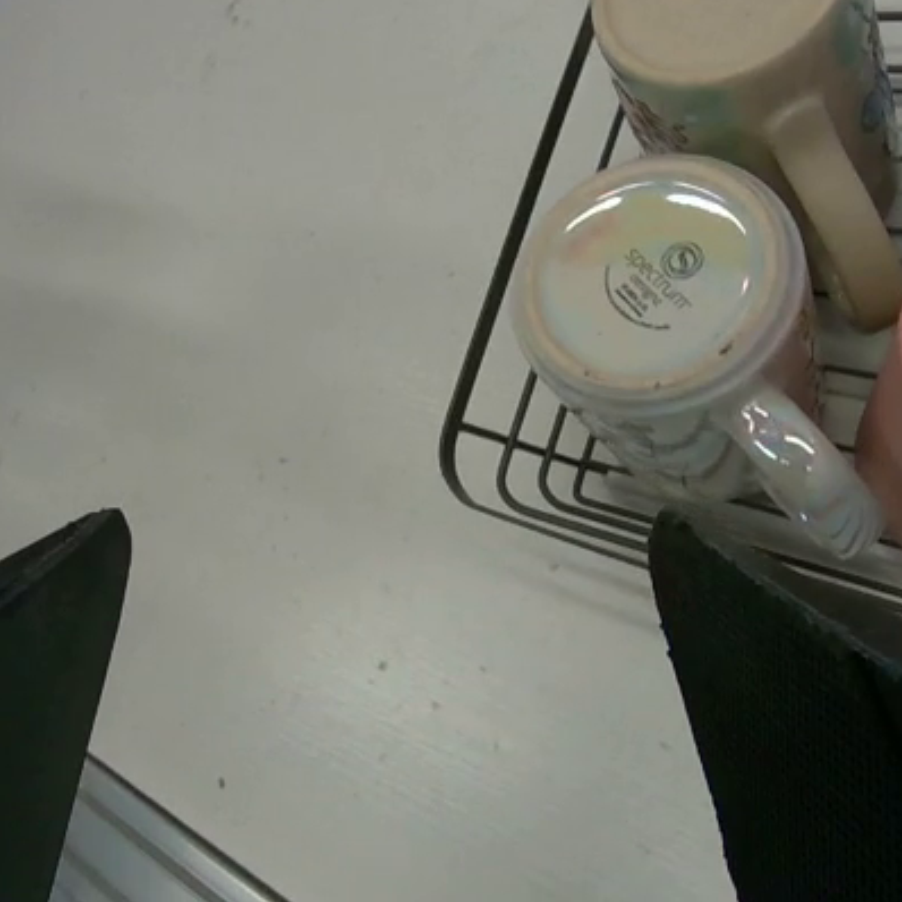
Starting at the middle of the photo, does the path to the mug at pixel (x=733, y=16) head away from or towards the left border? Format: JSON -> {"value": "away from"}
Of the two sideways gaps around the mug, is the gap to the left border the larger one? Format: JSON -> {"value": "yes"}
